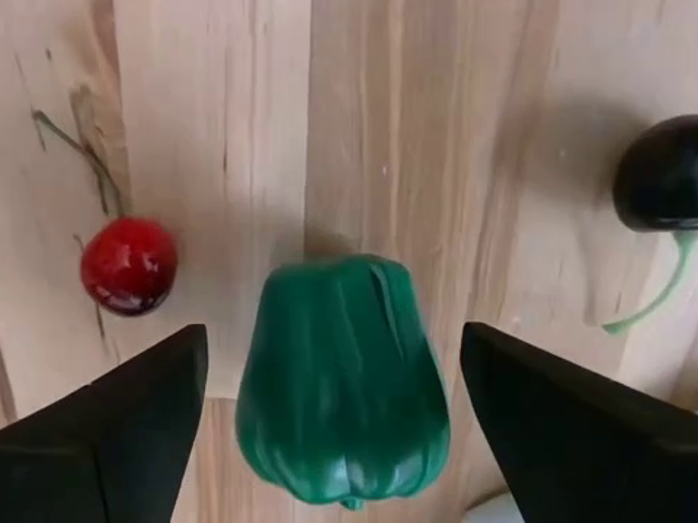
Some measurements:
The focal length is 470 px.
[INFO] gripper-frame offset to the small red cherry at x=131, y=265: 48 millimeters left; 17 millimeters up; 5 millimeters forward
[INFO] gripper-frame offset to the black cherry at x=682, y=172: 67 millimeters right; 40 millimeters up; 1 millimeter back
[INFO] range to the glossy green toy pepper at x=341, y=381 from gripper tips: 20 millimeters
